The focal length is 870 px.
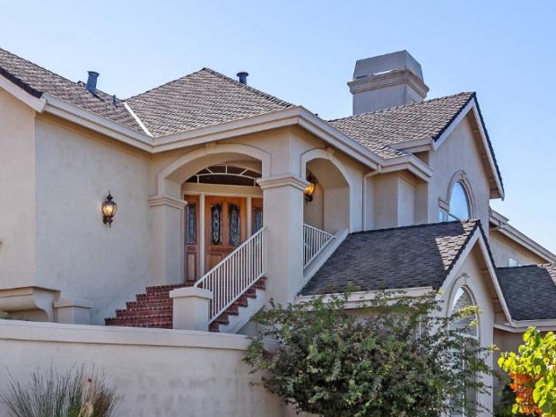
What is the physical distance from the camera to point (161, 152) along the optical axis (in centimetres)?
1613

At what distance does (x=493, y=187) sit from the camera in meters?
24.4

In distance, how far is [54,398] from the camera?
948 cm

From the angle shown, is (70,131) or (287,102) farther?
(287,102)

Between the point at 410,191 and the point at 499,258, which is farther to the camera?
the point at 499,258

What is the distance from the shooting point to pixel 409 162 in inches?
721

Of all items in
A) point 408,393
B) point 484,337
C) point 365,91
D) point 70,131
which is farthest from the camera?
point 365,91

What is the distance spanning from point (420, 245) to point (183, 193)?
15.1ft

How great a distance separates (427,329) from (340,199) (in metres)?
4.76

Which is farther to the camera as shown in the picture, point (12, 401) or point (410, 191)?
point (410, 191)

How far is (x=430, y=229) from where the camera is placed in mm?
16258

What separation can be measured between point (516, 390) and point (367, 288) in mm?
7930

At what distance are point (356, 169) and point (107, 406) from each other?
9136 millimetres

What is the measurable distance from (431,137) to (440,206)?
176 cm

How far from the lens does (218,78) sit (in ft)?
66.8

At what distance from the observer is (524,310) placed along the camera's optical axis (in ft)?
64.2

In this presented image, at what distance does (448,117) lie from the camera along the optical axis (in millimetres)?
20646

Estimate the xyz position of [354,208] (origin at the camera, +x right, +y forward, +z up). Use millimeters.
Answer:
(1473, 17446, -9)

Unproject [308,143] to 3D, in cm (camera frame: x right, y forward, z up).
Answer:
(50, 1556, 113)

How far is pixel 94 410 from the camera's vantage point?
9525mm

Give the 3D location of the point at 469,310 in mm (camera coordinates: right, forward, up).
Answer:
(2870, 13607, -1564)

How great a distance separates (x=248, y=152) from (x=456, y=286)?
4.24 meters

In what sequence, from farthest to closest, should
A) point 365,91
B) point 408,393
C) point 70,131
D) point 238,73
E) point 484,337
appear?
point 365,91
point 238,73
point 484,337
point 70,131
point 408,393
